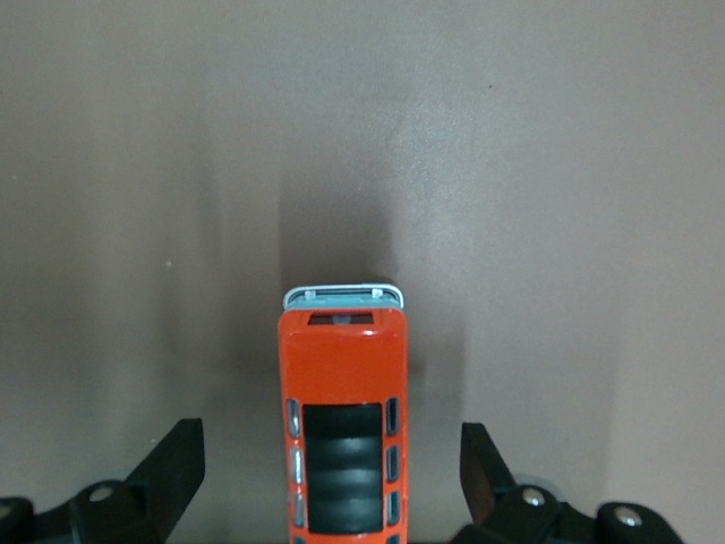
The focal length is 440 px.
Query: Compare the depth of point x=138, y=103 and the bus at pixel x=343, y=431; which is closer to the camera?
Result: bus at pixel x=343, y=431
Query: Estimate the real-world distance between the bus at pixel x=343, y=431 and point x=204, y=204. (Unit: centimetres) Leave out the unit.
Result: 11.2
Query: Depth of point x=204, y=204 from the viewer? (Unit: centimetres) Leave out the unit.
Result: 19.0
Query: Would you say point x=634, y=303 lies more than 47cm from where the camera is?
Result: no
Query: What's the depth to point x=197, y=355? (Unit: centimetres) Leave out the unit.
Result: 20.1
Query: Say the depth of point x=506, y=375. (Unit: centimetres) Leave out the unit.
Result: 20.7
